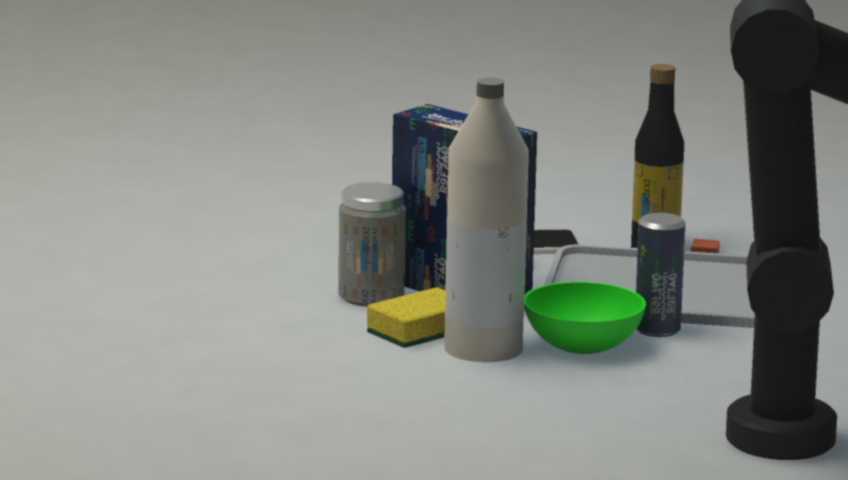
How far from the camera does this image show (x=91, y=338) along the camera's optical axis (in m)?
3.889

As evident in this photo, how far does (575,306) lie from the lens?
394.6 cm

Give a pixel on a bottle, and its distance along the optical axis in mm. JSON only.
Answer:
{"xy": [486, 232], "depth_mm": 3793}

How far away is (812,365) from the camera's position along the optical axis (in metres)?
3.582

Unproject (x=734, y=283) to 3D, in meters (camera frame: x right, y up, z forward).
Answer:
(0.368, -0.052, 4.105)

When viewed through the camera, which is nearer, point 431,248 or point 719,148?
point 431,248

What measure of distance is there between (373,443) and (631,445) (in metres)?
0.269

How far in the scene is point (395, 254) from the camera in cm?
399.5

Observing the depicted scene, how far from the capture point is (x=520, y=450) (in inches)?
141.36

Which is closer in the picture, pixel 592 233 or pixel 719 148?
pixel 592 233

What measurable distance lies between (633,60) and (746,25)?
1.624 metres

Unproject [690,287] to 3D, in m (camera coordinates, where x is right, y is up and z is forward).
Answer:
(0.315, -0.056, 4.088)

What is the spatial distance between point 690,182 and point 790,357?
0.953m

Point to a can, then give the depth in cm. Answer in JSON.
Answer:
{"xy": [660, 273], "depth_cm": 390.1}

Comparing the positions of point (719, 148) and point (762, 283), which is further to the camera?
point (719, 148)

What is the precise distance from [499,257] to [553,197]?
63.0 cm

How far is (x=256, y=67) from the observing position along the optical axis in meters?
4.992

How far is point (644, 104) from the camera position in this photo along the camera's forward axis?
4.846 metres

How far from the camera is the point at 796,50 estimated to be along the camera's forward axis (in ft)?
11.317
